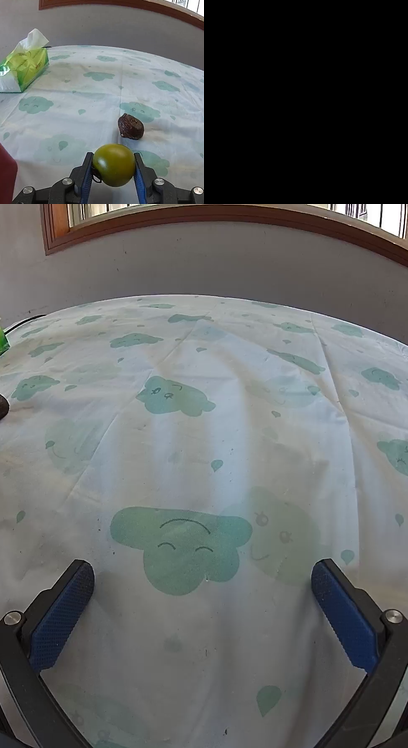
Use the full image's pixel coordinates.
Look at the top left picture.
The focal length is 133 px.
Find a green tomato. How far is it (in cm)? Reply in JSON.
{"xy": [113, 165], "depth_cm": 9.6}
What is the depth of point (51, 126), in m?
0.168
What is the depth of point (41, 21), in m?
0.622
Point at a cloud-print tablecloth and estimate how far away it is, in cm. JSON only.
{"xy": [187, 104], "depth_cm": 24.5}
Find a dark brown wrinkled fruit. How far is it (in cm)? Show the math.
Location: (131, 127)
Edge pixels: (117, 124), (144, 129)
Apparent size = sqrt((144 - 117)^2 + (129 - 124)^2) = 27 px
True size ≈ 3.4 cm
Depth = focal length * true size / apparent size = 133 * 3.4 / 27 = 16.7 cm
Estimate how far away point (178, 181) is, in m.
0.131
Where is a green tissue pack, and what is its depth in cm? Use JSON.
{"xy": [23, 70], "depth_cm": 20.0}
